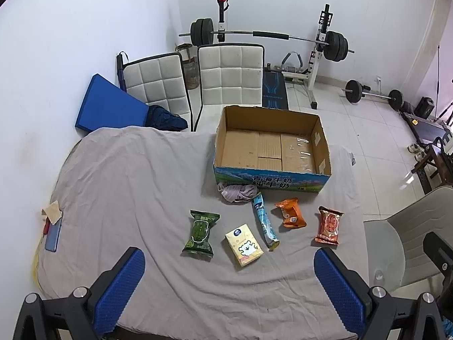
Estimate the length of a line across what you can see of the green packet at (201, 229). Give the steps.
Real size ~ 11.2 cm
Endpoints: (197, 254), (205, 212)
Apparent size = sqrt((205 - 197)**2 + (254 - 212)**2) = 43 px
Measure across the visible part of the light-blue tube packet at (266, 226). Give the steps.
Real size ~ 15.5 cm
Endpoints: (255, 196), (274, 248)
Apparent size = sqrt((274 - 255)**2 + (248 - 196)**2) = 55 px
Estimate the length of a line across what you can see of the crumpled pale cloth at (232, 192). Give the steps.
Real size ~ 10.0 cm
Endpoints: (220, 191), (256, 195)
Apparent size = sqrt((256 - 220)**2 + (195 - 191)**2) = 36 px
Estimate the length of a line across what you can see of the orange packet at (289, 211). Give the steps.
Real size ~ 8.7 cm
Endpoints: (285, 199), (296, 228)
Apparent size = sqrt((296 - 285)**2 + (228 - 199)**2) = 31 px
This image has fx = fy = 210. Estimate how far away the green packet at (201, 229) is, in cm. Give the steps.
Distance = focal length * real size / apparent size = 210 * 11.2 / 43 = 54.7 cm
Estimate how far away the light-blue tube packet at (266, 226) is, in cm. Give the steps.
Distance = focal length * real size / apparent size = 210 * 15.5 / 55 = 59.2 cm
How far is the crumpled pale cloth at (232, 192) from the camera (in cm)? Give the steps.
Distance = focal length * real size / apparent size = 210 * 10.0 / 36 = 58.3 cm
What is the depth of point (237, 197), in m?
0.57
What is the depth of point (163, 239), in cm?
53.4
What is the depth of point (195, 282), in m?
0.48
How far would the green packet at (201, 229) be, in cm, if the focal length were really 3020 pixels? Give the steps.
Distance = focal length * real size / apparent size = 3020 * 11.2 / 43 = 786.6 cm
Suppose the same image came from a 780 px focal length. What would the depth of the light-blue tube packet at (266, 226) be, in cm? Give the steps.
Distance = focal length * real size / apparent size = 780 * 15.5 / 55 = 219.8 cm
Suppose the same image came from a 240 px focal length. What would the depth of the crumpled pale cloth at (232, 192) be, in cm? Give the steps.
Distance = focal length * real size / apparent size = 240 * 10.0 / 36 = 66.7 cm
